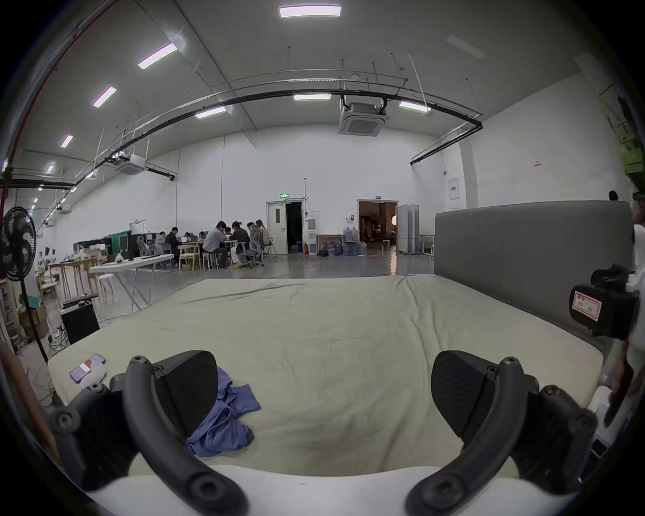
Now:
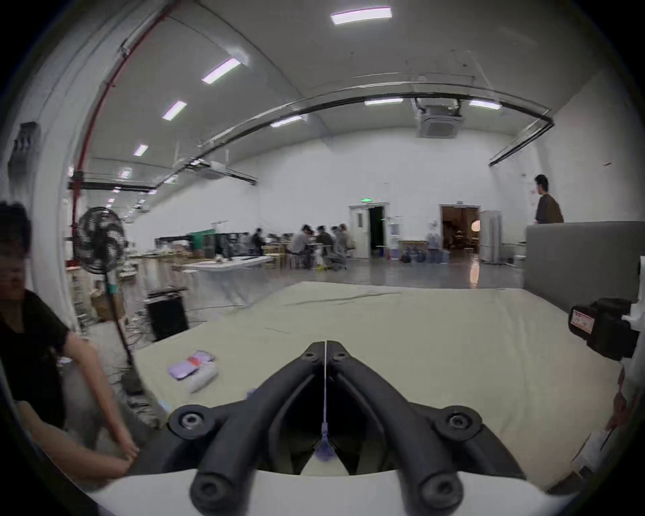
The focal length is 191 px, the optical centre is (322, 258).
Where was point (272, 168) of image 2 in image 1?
[192, 162]
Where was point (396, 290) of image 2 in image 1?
[298, 281]
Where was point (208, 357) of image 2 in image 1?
[101, 360]
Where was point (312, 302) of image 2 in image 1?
[207, 298]
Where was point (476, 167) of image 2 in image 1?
[397, 165]
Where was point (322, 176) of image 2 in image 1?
[241, 171]
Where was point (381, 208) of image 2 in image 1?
[299, 203]
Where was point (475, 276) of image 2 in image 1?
[393, 266]
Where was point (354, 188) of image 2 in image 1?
[273, 184]
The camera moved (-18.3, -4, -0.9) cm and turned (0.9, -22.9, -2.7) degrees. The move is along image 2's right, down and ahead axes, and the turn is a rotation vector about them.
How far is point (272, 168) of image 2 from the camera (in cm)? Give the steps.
In image 1: (192, 162)
Lens distortion: too large to triangulate
Estimated depth ≈ 827.4 cm
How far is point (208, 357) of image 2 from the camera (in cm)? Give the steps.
In image 1: (101, 360)
Lens distortion: too large to triangulate
Estimated depth ≈ 53.6 cm
